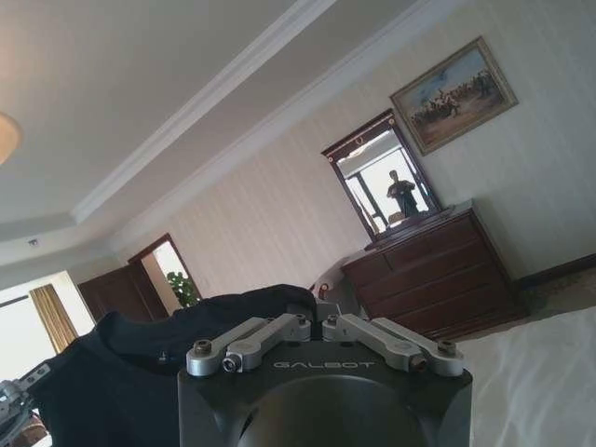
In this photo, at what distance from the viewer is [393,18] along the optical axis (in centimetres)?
291.1

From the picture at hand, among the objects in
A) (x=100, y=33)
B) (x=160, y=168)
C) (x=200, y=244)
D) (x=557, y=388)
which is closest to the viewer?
(x=557, y=388)

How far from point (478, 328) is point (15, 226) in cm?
403.0

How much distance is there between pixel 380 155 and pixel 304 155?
0.75m

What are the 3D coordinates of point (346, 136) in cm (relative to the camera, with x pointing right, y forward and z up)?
(48.3, 328.6, 81.7)

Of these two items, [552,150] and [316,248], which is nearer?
[552,150]

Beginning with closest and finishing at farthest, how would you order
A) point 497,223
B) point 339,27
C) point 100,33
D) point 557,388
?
1. point 557,388
2. point 100,33
3. point 339,27
4. point 497,223

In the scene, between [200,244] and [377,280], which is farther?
[200,244]

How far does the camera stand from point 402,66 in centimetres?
303.4

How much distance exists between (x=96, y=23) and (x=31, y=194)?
1837 mm

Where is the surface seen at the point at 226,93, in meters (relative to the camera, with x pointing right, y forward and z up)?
(-0.494, 2.696, 0.990)

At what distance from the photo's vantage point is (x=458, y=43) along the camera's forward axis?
2.83m

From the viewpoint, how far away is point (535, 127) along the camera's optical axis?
2.73 meters

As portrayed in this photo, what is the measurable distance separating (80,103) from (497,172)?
3.01m

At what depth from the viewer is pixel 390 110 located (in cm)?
309.2

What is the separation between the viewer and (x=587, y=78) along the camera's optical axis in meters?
2.54

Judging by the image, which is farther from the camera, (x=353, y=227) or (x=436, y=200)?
(x=353, y=227)

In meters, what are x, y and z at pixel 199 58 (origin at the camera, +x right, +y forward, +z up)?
(-0.599, 2.316, 1.080)

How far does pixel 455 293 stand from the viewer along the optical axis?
109.07 inches

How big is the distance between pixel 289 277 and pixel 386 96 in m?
2.03

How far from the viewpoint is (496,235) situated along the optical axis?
2.99 metres

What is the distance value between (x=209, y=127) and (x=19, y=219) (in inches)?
74.39

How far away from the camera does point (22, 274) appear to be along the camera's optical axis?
400.8 cm
